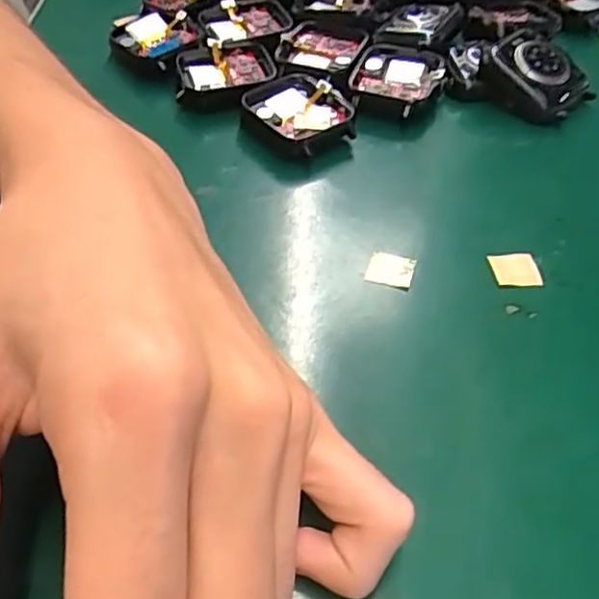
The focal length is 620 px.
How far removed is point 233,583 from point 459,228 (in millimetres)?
172

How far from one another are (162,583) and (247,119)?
22.0cm

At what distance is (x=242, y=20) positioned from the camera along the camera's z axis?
33.4 centimetres

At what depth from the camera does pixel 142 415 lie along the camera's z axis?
96 millimetres

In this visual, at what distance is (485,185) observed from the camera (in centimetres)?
26.5

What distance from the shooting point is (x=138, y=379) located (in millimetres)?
98

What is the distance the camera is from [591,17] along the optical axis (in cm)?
34.4

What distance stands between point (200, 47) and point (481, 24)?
13.4 centimetres

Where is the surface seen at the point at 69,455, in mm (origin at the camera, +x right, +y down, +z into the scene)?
(-38, 26, 97)

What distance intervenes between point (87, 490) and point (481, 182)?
214mm

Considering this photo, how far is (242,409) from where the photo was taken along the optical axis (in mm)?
113

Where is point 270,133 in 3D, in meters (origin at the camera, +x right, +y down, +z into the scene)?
(-0.014, -0.067, 0.270)

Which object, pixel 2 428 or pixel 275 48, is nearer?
pixel 2 428

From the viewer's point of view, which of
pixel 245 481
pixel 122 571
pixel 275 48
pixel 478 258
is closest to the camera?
pixel 122 571

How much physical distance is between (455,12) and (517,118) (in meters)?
0.071

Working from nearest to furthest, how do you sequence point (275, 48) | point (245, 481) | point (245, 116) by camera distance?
point (245, 481)
point (245, 116)
point (275, 48)

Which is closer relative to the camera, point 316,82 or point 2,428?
point 2,428

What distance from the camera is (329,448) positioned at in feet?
0.488

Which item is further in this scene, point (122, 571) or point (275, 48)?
point (275, 48)

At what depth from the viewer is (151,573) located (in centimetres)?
9.3

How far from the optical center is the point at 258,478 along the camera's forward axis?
4.45 inches

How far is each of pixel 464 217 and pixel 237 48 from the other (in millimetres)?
142

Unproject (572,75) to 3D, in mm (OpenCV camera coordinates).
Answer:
(115, -94, 300)
